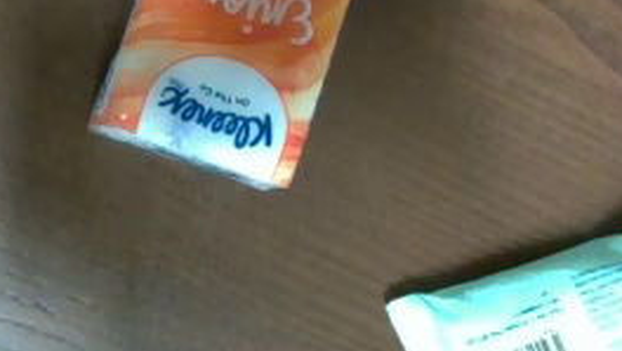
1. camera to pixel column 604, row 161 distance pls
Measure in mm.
It's roughly 256 mm from the lens.
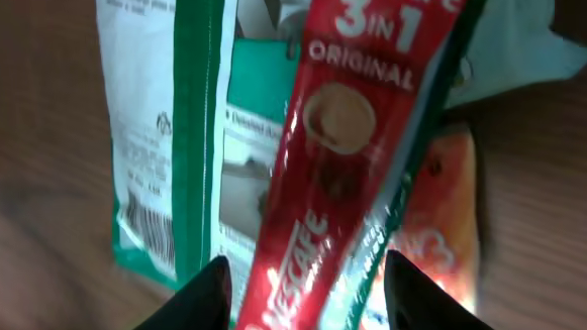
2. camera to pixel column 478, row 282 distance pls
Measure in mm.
It's roughly 133 mm from the lens.
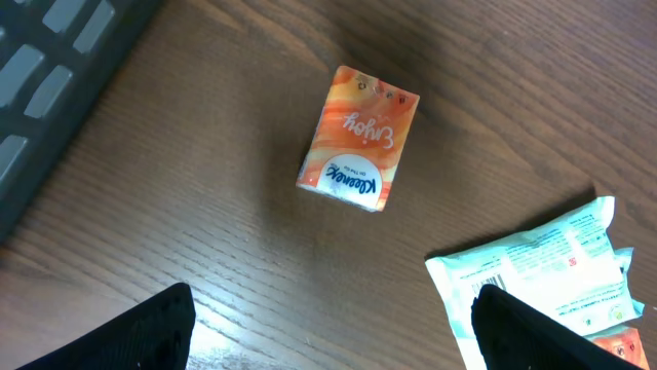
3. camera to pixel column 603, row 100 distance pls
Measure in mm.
It's roughly 250 mm from the lens.
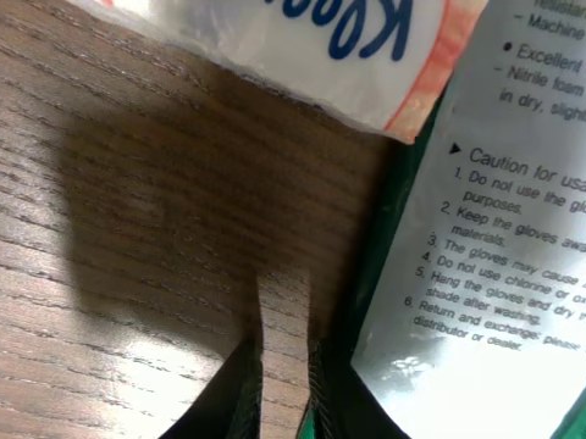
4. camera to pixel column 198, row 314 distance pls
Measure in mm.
It's roughly 89 mm from the lens.
